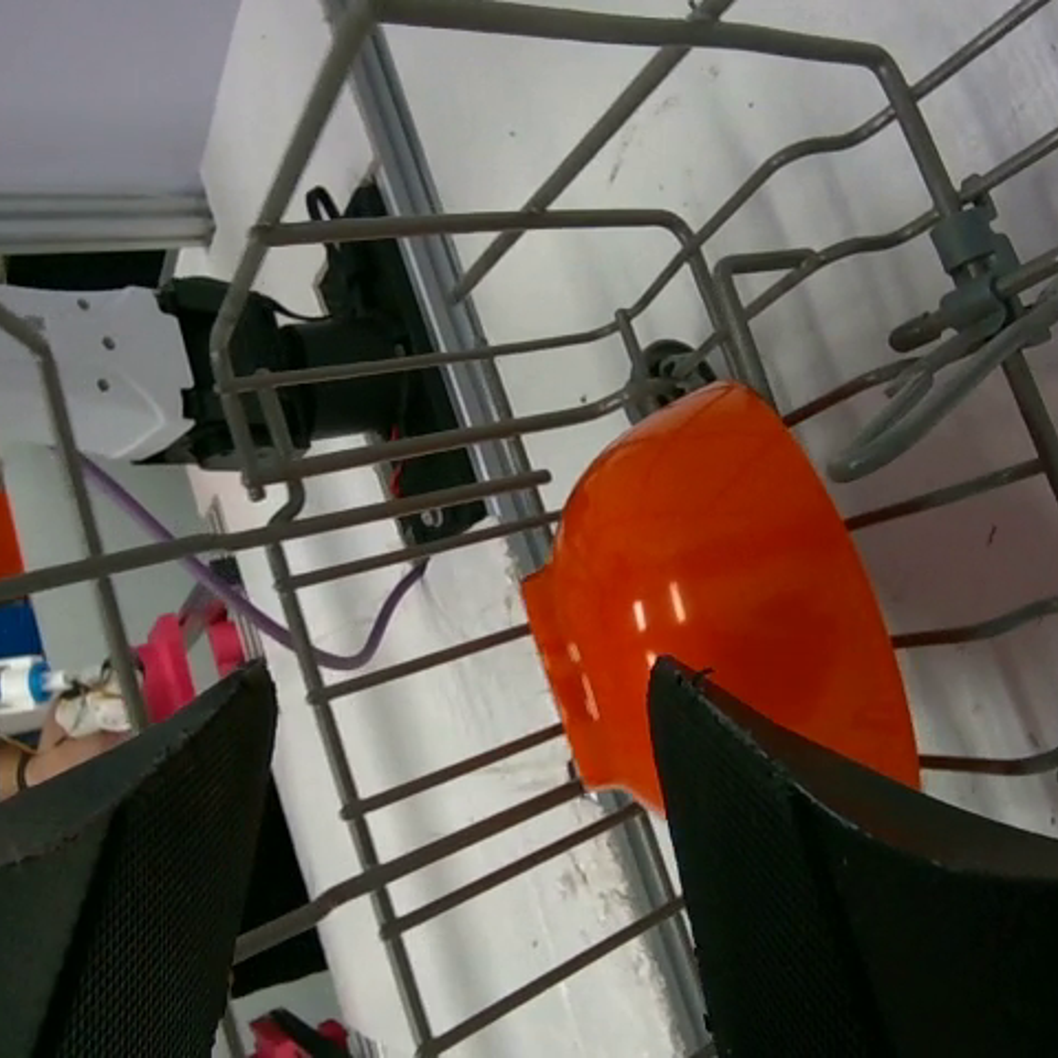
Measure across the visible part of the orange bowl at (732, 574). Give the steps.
True size ≈ 6.6 cm
Edges: (547, 674), (865, 568)
Apparent size = √((865 − 547)² + (674 − 568)²) = 335 px
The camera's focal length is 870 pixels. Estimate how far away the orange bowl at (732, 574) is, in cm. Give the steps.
Depth = focal length × true size ÷ apparent size = 870 × 6.6 ÷ 335 = 17.1 cm
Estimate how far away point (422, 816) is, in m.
0.600
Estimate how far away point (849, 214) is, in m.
0.246
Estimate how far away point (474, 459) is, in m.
0.438
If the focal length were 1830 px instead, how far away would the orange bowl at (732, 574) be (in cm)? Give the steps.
Depth = focal length × true size ÷ apparent size = 1830 × 6.6 ÷ 335 = 36.1 cm
